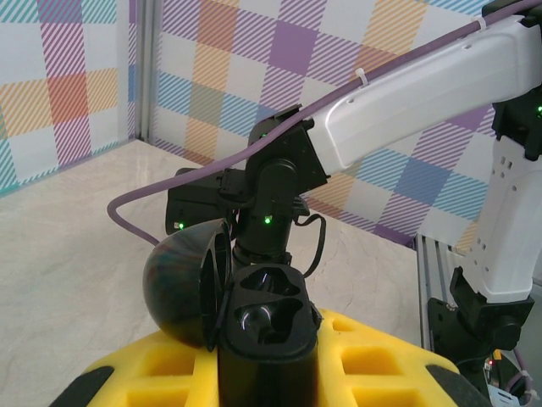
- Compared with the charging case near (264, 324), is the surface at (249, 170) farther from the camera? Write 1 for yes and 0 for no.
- 1
